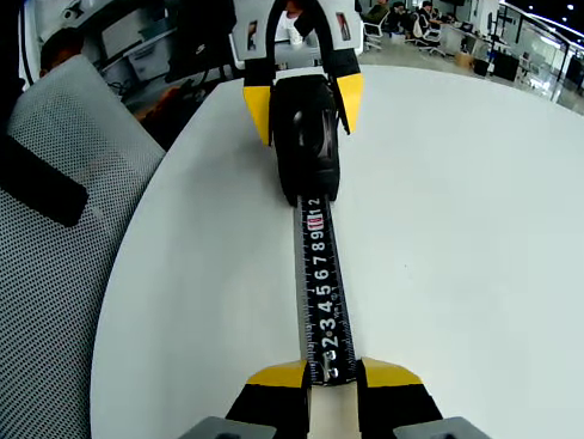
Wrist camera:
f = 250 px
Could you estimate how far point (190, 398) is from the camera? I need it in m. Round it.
Roughly 0.11 meters.
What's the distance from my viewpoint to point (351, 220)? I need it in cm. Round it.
18 centimeters, roughly.
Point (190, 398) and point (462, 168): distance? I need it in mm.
297 millimeters
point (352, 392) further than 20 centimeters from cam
Nope
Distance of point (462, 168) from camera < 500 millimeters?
Yep
